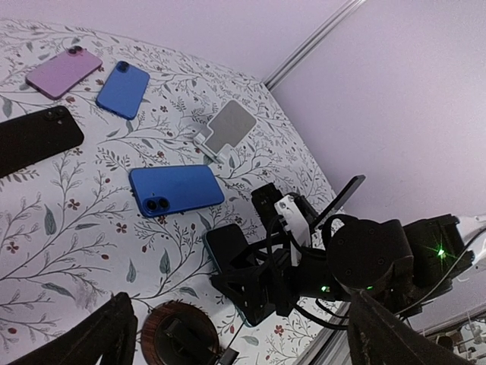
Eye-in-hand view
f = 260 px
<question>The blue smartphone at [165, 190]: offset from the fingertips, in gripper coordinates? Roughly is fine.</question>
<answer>Left by 10 cm; down by 7 cm; forward by 24 cm.</answer>
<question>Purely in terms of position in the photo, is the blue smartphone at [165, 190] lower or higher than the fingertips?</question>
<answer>Higher.</answer>
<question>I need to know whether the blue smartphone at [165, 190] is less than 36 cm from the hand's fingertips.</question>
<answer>Yes.</answer>
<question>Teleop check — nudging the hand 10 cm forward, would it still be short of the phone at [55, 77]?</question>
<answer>Yes.</answer>
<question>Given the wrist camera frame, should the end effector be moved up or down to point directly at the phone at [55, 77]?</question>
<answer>Up.</answer>
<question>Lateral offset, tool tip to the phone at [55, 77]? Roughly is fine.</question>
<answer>Left by 28 cm.</answer>
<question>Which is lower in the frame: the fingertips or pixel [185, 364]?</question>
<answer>Pixel [185, 364].</answer>
